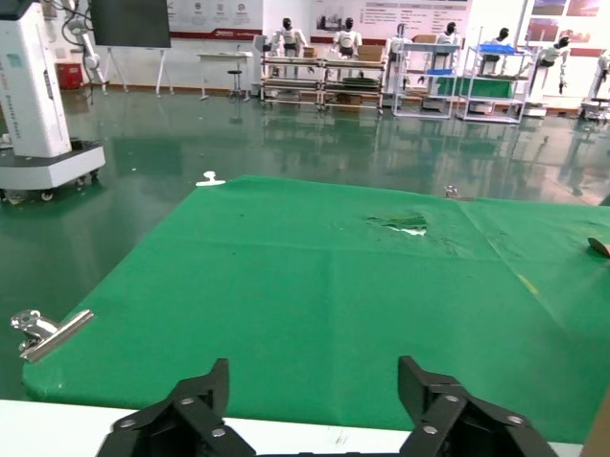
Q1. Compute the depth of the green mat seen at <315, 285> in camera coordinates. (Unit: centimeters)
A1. I'd say 48.1cm.

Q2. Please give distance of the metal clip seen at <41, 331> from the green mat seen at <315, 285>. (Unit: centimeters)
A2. roughly 29.8cm

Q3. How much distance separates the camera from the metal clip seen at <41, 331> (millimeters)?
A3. I'd estimate 369mm.

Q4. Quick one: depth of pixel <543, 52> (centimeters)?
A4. Its depth is about 506.3cm.

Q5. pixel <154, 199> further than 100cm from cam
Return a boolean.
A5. true

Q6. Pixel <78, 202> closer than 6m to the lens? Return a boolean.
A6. true

